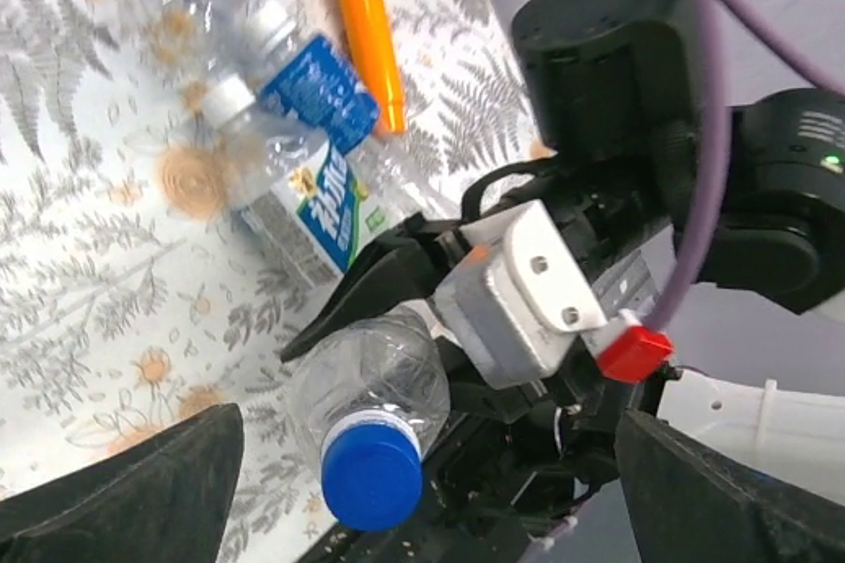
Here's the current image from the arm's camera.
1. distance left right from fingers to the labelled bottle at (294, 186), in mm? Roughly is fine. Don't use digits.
eighty-two millimetres to the left
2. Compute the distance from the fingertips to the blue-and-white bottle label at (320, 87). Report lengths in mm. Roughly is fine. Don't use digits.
three hundred twelve millimetres
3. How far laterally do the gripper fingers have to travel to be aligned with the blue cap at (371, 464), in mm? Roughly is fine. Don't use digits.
seventeen millimetres to the left
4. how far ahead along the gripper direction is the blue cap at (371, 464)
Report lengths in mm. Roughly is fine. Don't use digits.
ten millimetres
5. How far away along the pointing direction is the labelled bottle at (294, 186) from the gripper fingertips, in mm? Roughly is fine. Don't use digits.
two hundred twenty-five millimetres
